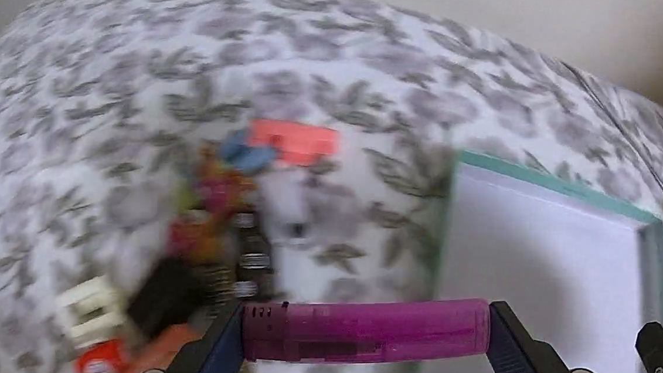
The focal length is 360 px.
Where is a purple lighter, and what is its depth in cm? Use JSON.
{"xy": [350, 333], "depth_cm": 10.1}
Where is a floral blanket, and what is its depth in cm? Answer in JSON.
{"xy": [73, 164], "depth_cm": 26.5}
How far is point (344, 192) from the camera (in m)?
0.278
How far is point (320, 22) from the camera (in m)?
0.369
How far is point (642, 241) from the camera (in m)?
0.283
